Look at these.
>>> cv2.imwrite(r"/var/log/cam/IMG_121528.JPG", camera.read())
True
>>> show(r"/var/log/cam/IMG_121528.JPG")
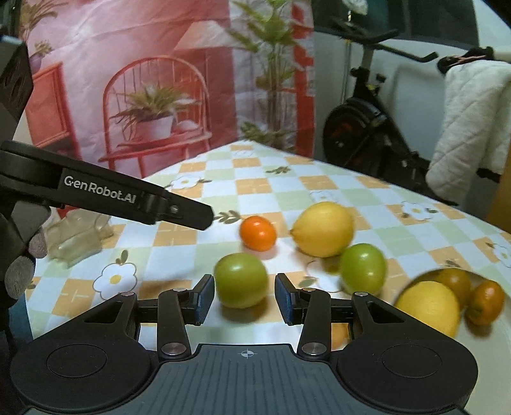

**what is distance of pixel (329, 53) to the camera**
Pixel (329, 53) sits about 114.5 centimetres away.

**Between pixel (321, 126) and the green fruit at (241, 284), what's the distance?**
Close to 147.1 centimetres.

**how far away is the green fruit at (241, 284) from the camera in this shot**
The camera is 17.6 centimetres from the green fruit at (241, 284).

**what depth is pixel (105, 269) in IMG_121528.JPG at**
Somewhere near 24.0 centimetres.

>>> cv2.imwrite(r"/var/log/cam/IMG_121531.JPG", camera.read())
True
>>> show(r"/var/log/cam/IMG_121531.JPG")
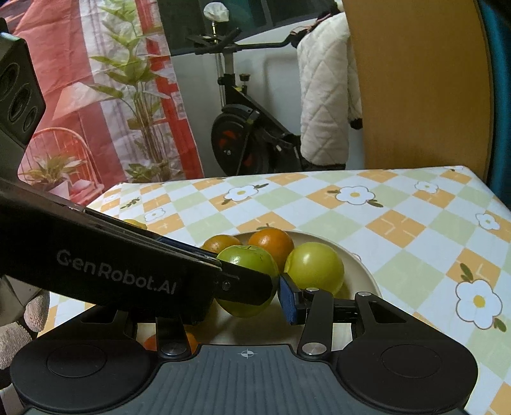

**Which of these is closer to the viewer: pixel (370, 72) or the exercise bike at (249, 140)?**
Pixel (370, 72) sits closer.

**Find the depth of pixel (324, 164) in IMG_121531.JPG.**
I'd estimate 72.2 centimetres.

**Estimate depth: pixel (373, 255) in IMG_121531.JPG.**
Depth: 20.5 centimetres.

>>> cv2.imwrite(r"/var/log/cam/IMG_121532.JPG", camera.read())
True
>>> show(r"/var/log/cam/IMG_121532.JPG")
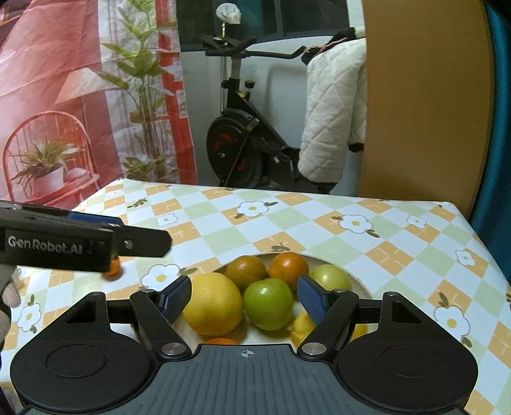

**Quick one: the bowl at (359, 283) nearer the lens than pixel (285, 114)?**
yes

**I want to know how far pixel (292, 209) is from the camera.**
About 40.7 centimetres from the camera.

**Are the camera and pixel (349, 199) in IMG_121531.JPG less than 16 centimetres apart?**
no

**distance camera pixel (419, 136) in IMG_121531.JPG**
Estimated at 37.4 centimetres.

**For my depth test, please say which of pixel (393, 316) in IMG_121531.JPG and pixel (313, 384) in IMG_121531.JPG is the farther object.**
Farther: pixel (393, 316) in IMG_121531.JPG

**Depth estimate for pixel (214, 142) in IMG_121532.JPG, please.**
Roughly 136.9 centimetres.

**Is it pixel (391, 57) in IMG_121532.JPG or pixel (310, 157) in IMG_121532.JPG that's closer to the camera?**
Pixel (391, 57) in IMG_121532.JPG, by the look of it.

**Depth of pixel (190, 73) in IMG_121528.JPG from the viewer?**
Roughly 74.4 centimetres.

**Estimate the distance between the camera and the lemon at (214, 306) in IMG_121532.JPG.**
Somewhere near 18.8 centimetres.

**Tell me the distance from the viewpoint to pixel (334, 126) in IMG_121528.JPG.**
I'd say 120.4 centimetres.

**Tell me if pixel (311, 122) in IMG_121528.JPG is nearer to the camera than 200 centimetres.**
yes

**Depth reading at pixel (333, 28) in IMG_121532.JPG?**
Approximately 89.5 centimetres.

